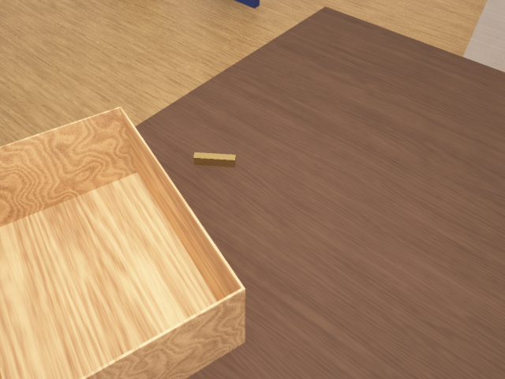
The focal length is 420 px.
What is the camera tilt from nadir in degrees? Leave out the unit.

41

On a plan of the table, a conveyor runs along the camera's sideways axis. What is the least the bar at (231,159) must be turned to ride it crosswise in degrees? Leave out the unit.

87

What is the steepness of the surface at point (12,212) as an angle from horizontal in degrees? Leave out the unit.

90

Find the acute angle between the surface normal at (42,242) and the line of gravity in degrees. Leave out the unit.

0

